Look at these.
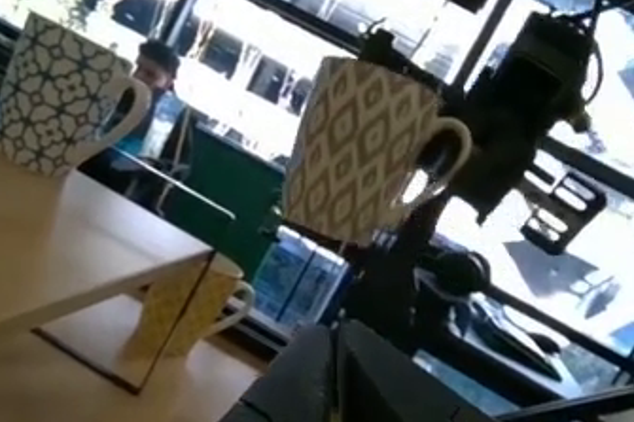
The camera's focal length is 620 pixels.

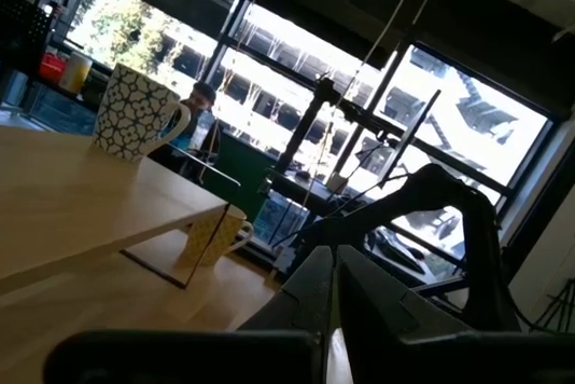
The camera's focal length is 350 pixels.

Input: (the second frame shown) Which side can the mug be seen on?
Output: Left
